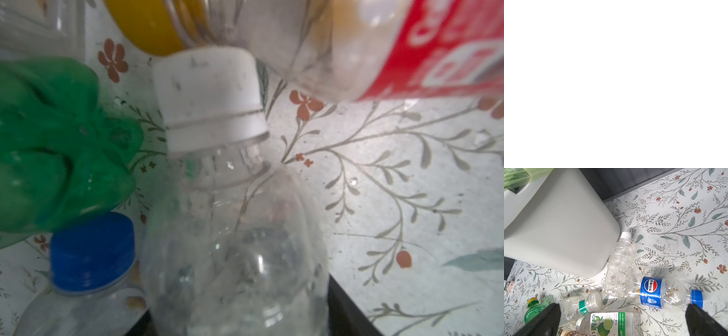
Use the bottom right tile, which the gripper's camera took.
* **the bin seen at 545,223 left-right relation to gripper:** Left
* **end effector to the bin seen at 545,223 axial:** 0.16 m
